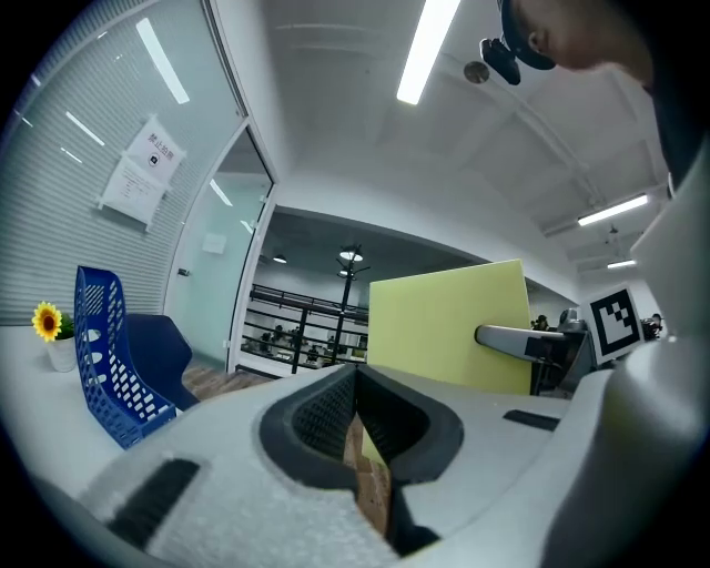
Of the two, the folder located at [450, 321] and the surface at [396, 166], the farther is the surface at [396, 166].
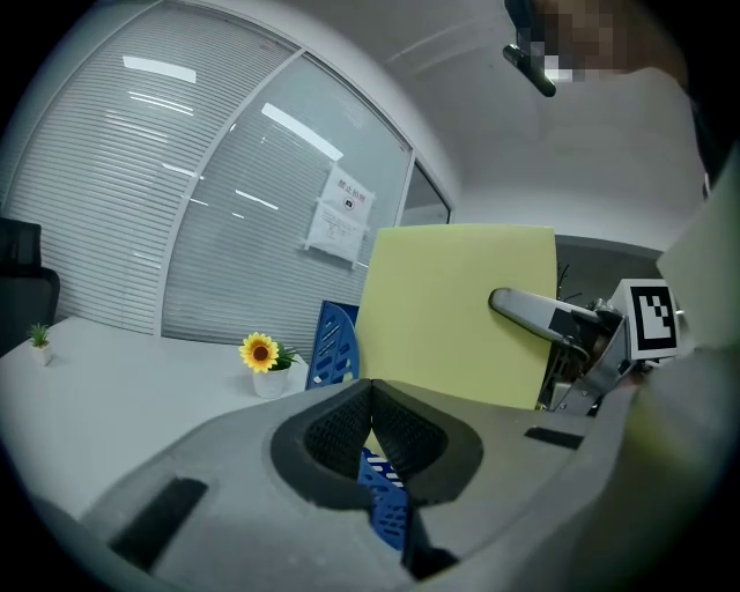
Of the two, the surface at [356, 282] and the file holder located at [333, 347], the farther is the surface at [356, 282].
